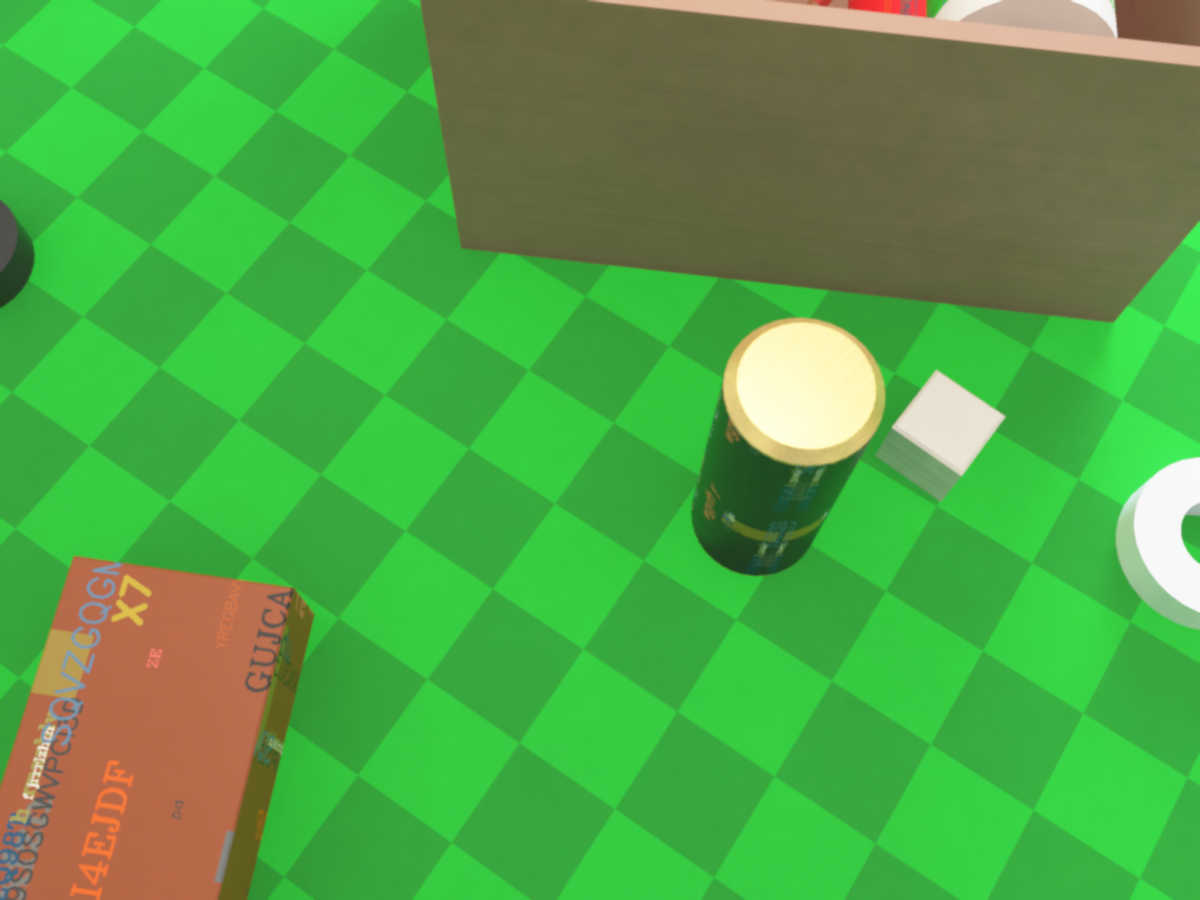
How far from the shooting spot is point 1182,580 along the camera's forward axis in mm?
501

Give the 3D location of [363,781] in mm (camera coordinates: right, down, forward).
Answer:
(-92, 129, 484)

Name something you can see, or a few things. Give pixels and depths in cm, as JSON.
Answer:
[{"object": "can", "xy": [783, 442], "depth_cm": 39.6}]

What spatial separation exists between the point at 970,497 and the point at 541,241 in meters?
0.22

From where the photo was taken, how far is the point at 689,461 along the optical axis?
537 mm

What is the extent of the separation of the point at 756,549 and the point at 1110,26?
23.0 centimetres

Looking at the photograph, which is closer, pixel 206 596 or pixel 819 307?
pixel 206 596

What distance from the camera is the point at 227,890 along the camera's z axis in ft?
1.44

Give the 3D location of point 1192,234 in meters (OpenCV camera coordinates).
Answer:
(0.278, -0.101, 0.584)

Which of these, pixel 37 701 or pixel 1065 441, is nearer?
pixel 37 701

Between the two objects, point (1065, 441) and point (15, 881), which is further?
point (1065, 441)

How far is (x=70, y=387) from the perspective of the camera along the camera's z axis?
54.6cm

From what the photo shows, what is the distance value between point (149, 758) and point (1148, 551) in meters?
0.40

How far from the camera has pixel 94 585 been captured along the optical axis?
0.47 metres

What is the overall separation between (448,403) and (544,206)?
0.10 meters

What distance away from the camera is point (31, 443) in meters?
0.54

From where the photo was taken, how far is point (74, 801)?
1.444 ft

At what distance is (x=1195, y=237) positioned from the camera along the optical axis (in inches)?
22.98
